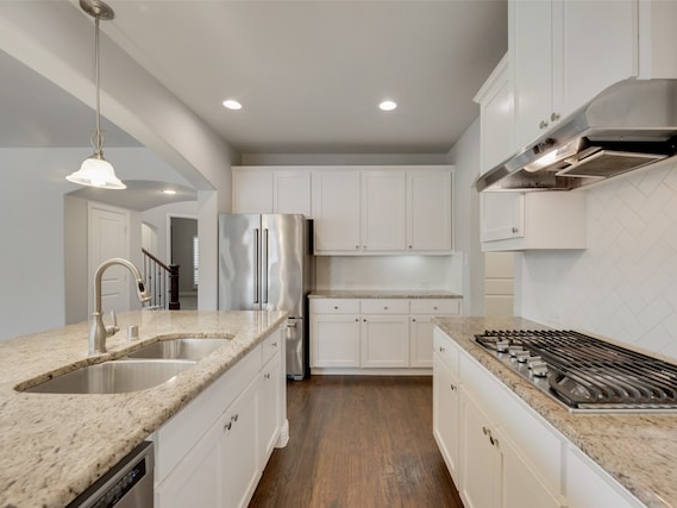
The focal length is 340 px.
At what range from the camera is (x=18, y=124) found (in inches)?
128

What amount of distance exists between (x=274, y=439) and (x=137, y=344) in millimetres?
1026

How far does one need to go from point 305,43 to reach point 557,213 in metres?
1.74

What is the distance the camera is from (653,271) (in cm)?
124

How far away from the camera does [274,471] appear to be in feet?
6.72

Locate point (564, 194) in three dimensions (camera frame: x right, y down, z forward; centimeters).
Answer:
(115, -30, 165)

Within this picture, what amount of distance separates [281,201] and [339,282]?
1206 millimetres

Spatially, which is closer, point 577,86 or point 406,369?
point 577,86

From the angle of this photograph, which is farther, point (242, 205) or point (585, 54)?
point (242, 205)

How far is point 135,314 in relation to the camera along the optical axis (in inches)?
95.6

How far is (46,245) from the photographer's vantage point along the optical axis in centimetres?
390

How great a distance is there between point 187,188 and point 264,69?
90.5 inches

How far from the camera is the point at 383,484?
75.2 inches

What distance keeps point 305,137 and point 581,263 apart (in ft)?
9.36

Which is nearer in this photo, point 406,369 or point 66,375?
point 66,375

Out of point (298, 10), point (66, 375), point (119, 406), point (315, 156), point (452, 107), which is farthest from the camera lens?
point (315, 156)

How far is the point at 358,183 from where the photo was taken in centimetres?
386

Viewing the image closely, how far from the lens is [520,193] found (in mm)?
1707

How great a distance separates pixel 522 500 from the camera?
3.24ft

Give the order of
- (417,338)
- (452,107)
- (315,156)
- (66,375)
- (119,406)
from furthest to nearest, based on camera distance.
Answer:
(315,156) > (417,338) > (452,107) > (66,375) > (119,406)

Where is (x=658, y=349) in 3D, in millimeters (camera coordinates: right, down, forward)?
(1202, 357, 1205)

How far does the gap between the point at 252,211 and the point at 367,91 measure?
6.46 feet

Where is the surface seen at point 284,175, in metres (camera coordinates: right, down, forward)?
(-0.61, -0.90, 3.92)
